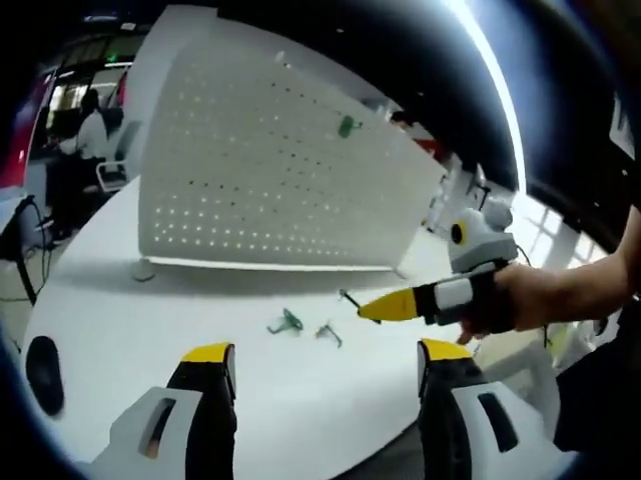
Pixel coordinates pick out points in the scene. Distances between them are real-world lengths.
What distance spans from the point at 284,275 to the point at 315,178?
20.3cm

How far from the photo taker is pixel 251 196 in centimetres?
33.7

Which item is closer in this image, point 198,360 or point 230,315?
point 198,360

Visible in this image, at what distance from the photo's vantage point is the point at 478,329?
162mm

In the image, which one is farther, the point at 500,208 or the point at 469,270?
the point at 469,270

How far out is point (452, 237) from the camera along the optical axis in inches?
8.32

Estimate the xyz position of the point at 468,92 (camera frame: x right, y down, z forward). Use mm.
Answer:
(2177, -2308, 2022)

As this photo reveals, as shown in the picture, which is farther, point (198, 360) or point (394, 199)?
point (394, 199)

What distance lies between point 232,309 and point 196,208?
0.17 m

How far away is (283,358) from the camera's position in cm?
25.0

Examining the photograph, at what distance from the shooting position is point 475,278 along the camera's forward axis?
14.7 cm

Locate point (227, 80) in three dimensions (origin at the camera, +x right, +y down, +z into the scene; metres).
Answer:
(-0.140, -0.240, 0.217)

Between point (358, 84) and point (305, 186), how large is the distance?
3.39 meters

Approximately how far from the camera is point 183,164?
252 mm

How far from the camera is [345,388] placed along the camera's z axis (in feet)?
0.77

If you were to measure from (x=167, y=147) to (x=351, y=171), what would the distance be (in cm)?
33.5

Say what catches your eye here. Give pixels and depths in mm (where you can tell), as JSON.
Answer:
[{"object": "white pegboard", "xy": [269, 175], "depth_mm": 334}, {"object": "round white table", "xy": [119, 330]}]

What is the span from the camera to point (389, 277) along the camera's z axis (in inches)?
23.86
